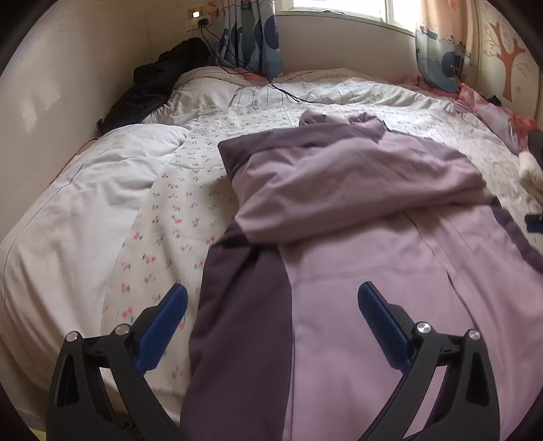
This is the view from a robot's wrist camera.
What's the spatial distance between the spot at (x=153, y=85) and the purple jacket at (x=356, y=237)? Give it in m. 0.788
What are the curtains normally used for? They are used to cover a window and block light.
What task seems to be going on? Grippers seem to be folding or spreading out a purple garment on a bed.
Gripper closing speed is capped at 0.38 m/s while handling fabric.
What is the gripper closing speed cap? 0.38 m/s
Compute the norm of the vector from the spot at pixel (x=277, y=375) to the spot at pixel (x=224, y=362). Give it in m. 0.042
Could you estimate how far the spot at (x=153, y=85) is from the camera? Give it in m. 0.522
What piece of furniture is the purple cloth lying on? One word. Bed
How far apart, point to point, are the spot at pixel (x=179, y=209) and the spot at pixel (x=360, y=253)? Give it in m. 0.263
